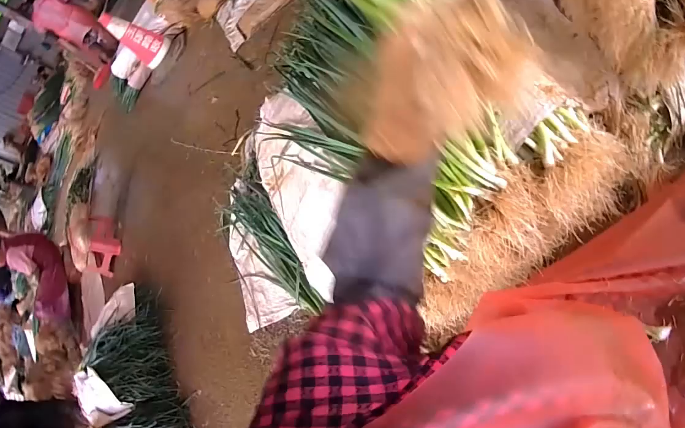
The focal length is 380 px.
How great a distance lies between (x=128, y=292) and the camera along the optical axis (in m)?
1.719

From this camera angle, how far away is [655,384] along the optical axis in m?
0.240

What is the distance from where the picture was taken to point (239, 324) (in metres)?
1.285

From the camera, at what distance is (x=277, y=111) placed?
93.6 centimetres

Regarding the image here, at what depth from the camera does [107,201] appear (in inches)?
99.71

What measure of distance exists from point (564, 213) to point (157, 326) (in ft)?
5.764

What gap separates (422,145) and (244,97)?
1505 millimetres

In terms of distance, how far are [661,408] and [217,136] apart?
71.52 inches

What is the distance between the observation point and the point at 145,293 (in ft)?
5.626

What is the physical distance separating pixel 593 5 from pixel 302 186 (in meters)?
0.711

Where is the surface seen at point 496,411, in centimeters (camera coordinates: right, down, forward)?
(9.1, 12.5, 19.7)

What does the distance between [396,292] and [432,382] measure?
0.415ft

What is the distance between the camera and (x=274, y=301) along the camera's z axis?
1.199 meters

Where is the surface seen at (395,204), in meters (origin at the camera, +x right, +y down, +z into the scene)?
(0.046, -0.008, 0.324)

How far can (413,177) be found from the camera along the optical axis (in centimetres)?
31.8

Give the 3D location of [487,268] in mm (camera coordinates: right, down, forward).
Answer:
(204, 78, 502)

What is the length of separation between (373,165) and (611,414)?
1.001ft

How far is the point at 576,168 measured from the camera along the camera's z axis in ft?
1.443
